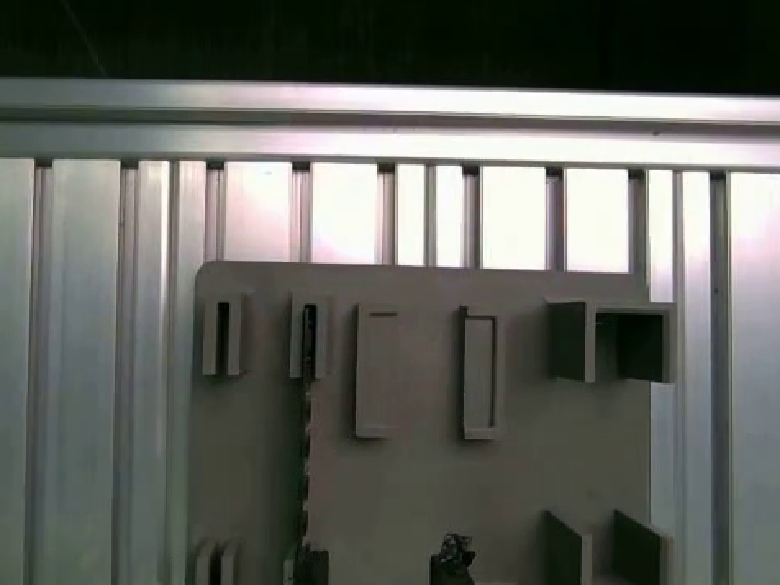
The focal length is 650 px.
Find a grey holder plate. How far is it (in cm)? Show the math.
Location: (482, 410)
Opposite edges: (190, 466), (647, 471)
Apparent span = sqrt((647 - 190)^2 + (471 - 466)^2) = 457 px
True span ≈ 20.7 cm
Depth = focal length * true span / apparent span = 650 * 20.7 / 457 = 29.4 cm
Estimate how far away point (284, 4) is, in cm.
109.5
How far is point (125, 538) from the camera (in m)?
0.293
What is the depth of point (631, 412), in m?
0.294
